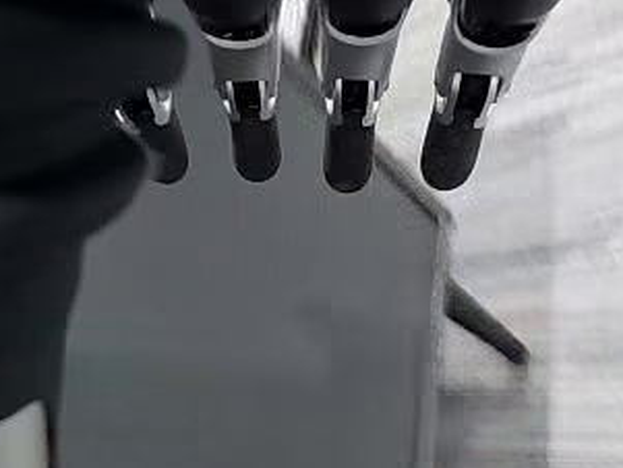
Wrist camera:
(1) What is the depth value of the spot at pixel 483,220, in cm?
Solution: Roughly 89.2cm.
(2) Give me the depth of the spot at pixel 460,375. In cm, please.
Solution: The camera is 80.1cm from the spot at pixel 460,375.
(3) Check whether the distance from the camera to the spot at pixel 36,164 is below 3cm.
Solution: no
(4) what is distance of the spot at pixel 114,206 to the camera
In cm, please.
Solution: Maybe 7.4cm.
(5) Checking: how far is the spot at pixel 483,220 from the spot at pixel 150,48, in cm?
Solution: Estimated: 85.7cm.
